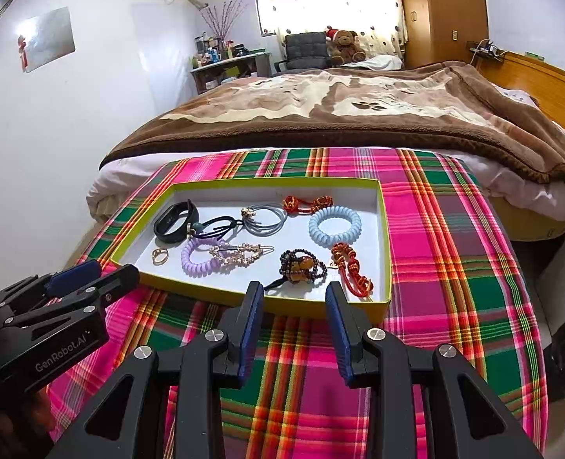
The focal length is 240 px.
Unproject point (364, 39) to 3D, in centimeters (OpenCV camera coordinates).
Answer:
(80.4, -193.8, 178.5)

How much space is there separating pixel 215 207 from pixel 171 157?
0.39 meters

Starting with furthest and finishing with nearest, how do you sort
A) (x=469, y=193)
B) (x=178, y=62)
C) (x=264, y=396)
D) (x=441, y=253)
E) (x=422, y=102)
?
1. (x=178, y=62)
2. (x=422, y=102)
3. (x=469, y=193)
4. (x=441, y=253)
5. (x=264, y=396)

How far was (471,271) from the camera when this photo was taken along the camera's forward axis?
0.569ft

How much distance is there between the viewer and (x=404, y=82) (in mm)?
1064

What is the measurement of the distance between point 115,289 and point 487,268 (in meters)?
0.31

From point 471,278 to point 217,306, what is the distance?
0.23 meters

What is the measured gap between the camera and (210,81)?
2.14 meters

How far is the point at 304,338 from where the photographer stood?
6.64 inches

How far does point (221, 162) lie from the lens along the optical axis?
1.335 feet

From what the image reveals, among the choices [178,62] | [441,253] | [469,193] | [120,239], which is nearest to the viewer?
[441,253]

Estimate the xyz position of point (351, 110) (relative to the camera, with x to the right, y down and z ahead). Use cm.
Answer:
(23.2, -40.8, 73.0)

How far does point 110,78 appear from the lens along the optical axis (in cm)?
110.0

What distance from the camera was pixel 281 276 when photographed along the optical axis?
21.3cm

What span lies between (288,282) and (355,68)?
7.556ft

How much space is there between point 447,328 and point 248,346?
162mm

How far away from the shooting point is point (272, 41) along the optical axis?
202.7 cm

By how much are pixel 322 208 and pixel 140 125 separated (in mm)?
1856

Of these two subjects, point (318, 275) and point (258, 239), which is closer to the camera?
point (318, 275)

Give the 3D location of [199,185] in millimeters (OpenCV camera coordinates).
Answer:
(-113, -60, 313)

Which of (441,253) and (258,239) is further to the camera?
(258,239)

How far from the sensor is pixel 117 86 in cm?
117.9

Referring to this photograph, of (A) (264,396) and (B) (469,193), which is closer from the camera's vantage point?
(A) (264,396)
